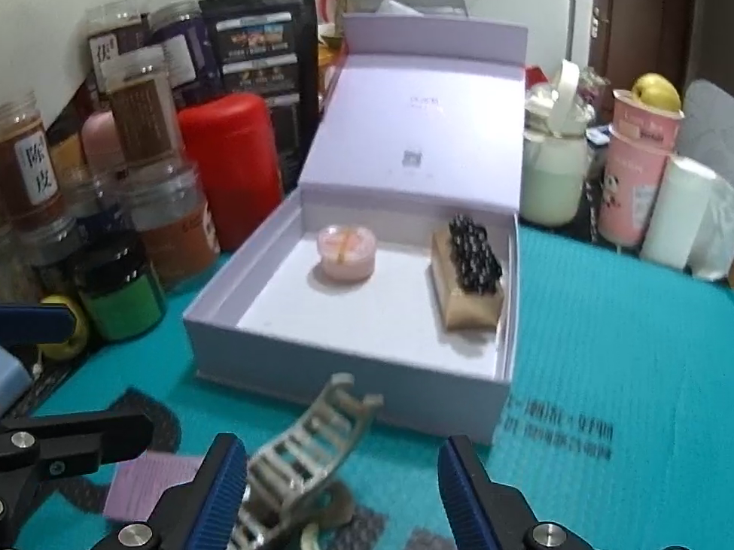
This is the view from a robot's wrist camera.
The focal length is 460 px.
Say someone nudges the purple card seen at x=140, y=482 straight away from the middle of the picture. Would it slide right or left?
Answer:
left
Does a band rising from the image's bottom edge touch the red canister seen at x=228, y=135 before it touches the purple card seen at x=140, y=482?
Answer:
no
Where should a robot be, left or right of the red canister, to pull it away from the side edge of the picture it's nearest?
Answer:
right
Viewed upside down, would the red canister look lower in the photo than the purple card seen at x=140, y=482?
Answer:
yes
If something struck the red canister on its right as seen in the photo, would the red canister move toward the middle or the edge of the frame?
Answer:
the edge
